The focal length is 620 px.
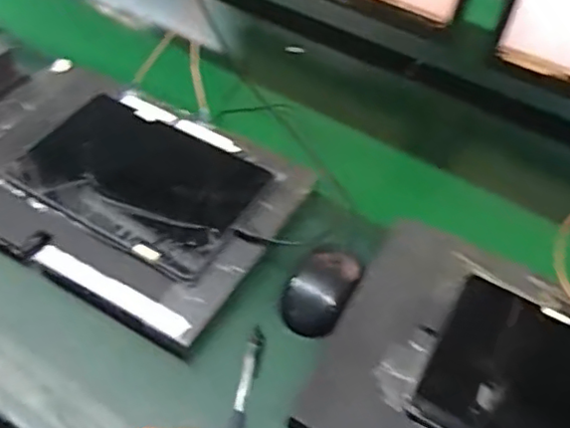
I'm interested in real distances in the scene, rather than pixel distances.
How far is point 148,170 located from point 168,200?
4.8cm

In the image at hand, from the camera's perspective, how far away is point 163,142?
0.691 m

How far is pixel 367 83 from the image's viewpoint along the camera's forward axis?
0.930m

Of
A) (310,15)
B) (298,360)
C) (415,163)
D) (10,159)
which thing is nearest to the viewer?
(298,360)

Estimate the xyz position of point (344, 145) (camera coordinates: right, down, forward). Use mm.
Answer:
(78, -90, 822)

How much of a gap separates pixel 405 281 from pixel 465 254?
7.3cm

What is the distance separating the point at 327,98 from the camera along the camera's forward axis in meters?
0.949

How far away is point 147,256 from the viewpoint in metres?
0.589

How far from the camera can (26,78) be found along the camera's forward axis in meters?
0.742

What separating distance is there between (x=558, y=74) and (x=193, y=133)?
1.571 ft

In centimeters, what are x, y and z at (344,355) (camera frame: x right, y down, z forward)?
(5.4, 12.9, 56.9)

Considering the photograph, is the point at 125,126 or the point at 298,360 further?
the point at 125,126

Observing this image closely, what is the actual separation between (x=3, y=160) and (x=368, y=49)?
1.751 ft

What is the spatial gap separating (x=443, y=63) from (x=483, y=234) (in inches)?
10.65

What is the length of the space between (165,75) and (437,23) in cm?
37.9

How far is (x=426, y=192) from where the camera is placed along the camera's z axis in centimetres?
79.5

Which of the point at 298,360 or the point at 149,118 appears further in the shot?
the point at 149,118

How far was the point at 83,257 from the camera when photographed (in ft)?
1.949

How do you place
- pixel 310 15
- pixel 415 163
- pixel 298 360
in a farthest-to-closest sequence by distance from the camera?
pixel 310 15 → pixel 415 163 → pixel 298 360

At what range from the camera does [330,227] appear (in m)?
0.662

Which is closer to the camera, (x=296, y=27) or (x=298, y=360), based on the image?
(x=298, y=360)

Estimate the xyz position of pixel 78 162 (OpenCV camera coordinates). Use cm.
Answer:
(-22.3, -5.5, 65.9)

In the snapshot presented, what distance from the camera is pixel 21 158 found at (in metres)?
0.658
